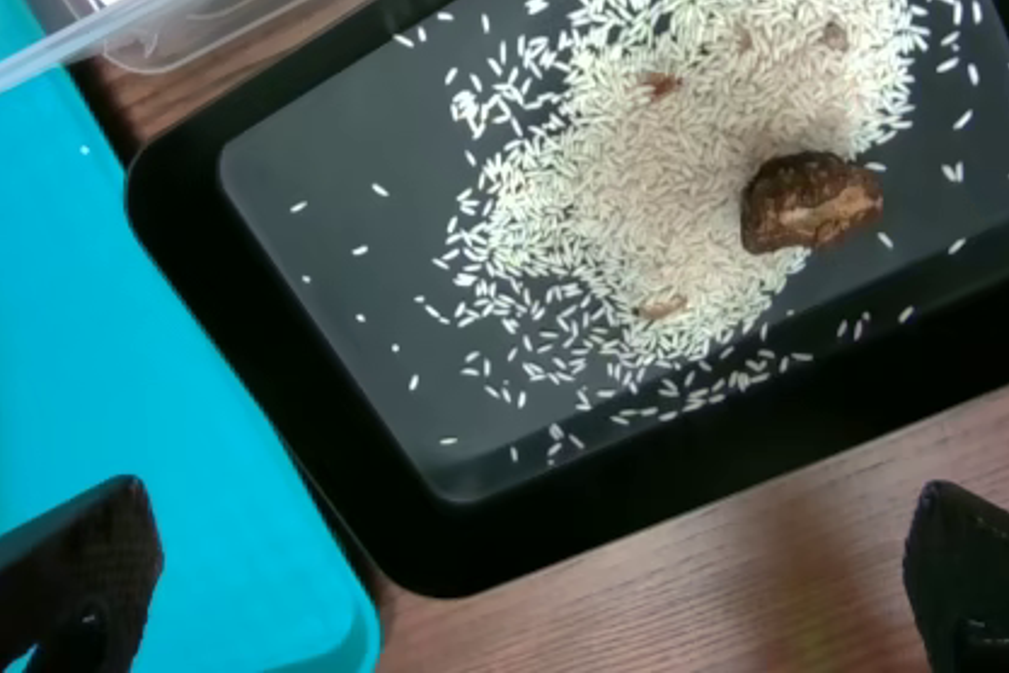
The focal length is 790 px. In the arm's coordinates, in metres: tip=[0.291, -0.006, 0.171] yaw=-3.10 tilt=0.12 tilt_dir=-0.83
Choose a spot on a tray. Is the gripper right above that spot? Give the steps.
Tray: pixel (284, 187)
Where the gripper would land: (573, 166)
Error right in the image ≈ -0.101 m
Error up in the image ≈ -0.011 m
Image right, in the arm's axes = (cos(yaw), sin(yaw)) = (cos(-3.10), sin(-3.10)) = (-0.999, -0.042)
Image up, in the arm's axes = (-sin(yaw), cos(yaw)) = (0.042, -0.999)
Move = error right × image right + error up × image up = -0.101 × (-0.999, -0.042) + (-0.011) × (0.042, -0.999) = (0.100, 0.015) m
Target = tip + move = (0.291, -0.006) + (0.100, 0.015) = (0.391, 0.009) m
Distance to move = √(0.100² + 0.015²) = 0.101 m
Lined up (within 0.02 m)? 0.101 ≥ 0.02, so no
